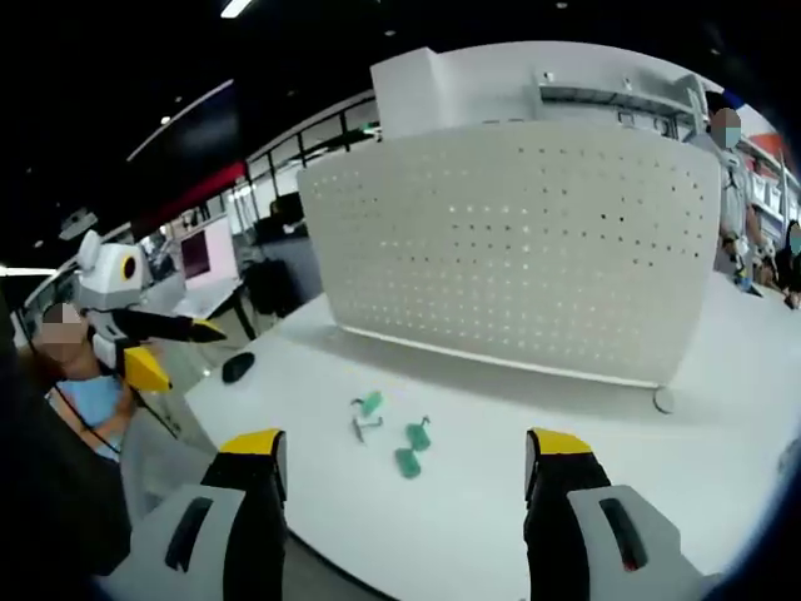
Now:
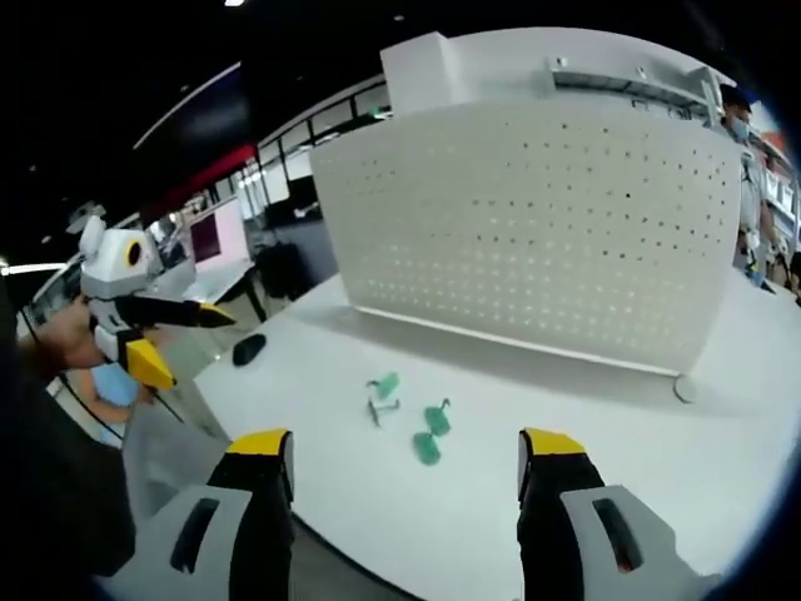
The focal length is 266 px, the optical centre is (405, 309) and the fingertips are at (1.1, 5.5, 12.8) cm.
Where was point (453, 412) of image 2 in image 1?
[433, 429]
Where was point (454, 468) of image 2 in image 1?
[436, 482]
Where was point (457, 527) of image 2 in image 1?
[438, 537]
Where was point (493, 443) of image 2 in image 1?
[474, 457]
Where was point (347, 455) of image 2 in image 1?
[333, 469]
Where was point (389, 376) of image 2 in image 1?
[373, 394]
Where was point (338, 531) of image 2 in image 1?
[326, 540]
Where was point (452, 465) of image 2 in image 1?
[434, 479]
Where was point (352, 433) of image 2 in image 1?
[337, 449]
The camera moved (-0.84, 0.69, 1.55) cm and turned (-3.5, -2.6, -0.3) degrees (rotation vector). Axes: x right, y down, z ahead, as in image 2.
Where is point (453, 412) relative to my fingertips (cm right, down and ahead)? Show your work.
Match in image 1: (433, 429)
Lens distortion: small
Without the rotation = (433, 429) rotated by (3.5, 2.6, 0.3) degrees = (444, 411)
Disparity in x = 444 - 453 = -9 px, too small to triangulate
Depth by eye ≈ 32.5 cm
Right of the camera ≈ 6.4 cm
Down from the camera ≈ 13.4 cm
Offset = (right, down, depth) - fingertips = (6.4, 13.4, 32.5) - (1.1, 5.5, 12.8) = (5.3, 7.9, 19.7) cm
Between the fingers? no
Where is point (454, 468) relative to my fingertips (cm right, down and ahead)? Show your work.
Match in image 1: (436, 482)
Lens distortion: too large to triangulate
Depth by eye ≈ 25.6 cm
Right of the camera ≈ 5.6 cm
Down from the camera ≈ 17.8 cm
Offset = (right, down, depth) - fingertips = (5.6, 17.8, 25.6) - (1.1, 5.5, 12.8) = (4.5, 12.3, 12.8) cm
Between the fingers? no
